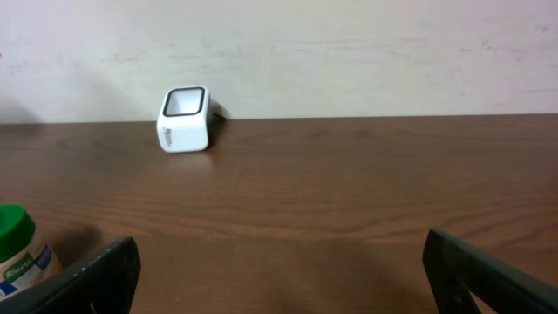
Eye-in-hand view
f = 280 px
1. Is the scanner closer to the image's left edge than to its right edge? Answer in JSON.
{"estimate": "yes"}
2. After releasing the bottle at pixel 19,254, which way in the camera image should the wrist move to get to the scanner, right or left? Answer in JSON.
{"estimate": "right"}
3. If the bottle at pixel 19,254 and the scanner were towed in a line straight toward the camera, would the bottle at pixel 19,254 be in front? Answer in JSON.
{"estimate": "yes"}
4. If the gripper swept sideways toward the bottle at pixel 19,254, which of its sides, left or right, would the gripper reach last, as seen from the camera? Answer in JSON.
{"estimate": "left"}
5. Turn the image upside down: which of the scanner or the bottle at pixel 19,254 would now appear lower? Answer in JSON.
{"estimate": "the scanner"}
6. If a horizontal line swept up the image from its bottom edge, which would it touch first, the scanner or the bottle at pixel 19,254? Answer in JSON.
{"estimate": "the bottle"}
